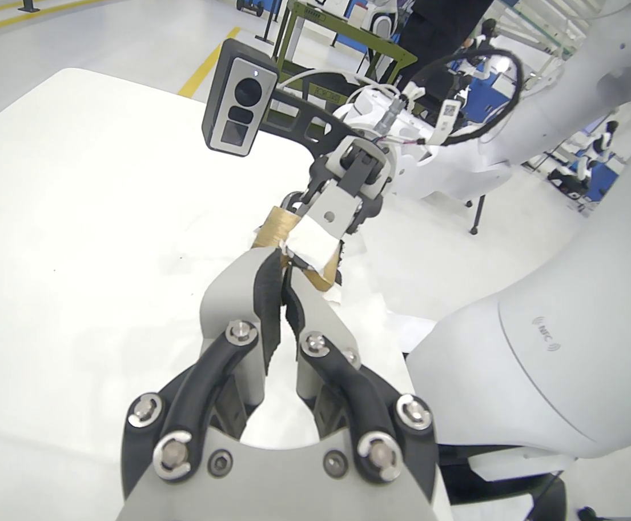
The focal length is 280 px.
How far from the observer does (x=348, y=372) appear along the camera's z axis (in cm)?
7.9

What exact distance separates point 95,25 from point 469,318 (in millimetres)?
3804

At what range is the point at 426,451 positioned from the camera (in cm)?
6.6

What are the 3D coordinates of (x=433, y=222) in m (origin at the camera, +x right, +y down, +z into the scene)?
(0.912, -0.292, 2.220)

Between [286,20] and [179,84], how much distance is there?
1108 mm

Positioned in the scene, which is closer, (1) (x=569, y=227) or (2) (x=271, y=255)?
(2) (x=271, y=255)

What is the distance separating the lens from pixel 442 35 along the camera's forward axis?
5.021 feet

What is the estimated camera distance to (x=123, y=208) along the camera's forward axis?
1.039ft

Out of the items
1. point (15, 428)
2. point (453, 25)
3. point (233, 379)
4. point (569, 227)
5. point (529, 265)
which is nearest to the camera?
point (233, 379)

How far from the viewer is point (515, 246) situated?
103.94 inches

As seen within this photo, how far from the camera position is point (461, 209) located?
265.4cm

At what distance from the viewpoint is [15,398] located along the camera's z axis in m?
0.162

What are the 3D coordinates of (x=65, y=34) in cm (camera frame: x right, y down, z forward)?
(-210.7, -194.7, 197.9)

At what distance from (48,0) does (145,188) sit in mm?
4002

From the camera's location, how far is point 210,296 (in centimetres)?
9.7

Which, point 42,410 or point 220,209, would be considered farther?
point 220,209

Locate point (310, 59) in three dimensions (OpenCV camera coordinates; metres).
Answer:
(-0.061, -2.547, 3.500)

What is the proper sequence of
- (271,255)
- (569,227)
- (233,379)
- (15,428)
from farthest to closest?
(569,227) → (15,428) → (271,255) → (233,379)

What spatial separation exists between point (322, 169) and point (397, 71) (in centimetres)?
189.8

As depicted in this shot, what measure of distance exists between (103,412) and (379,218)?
6.089ft

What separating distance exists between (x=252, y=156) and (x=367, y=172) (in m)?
0.423

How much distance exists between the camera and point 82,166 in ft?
1.087

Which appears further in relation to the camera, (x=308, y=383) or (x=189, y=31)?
(x=189, y=31)
